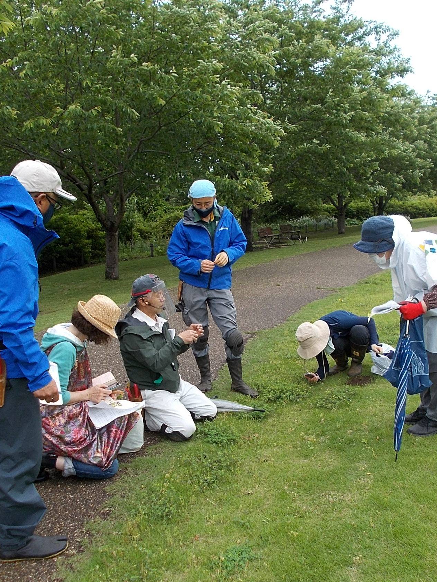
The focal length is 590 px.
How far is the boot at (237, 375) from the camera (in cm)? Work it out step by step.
Edges: (231, 359), (251, 397)
Actual size ≈ 34.9 cm
Size in pixels = √((251 − 231)² + (397 − 359)²) = 43 px
Depth = focal length × actual size ÷ size in pixels = 590 × 34.9 ÷ 43 = 478.9 cm
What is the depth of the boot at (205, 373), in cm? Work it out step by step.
Edges: (202, 356), (205, 392)
Actual size ≈ 29.6 cm
Size in pixels = √((205 − 202)² + (392 − 356)²) = 36 px
Depth = focal length × actual size ÷ size in pixels = 590 × 29.6 ÷ 36 = 485.1 cm
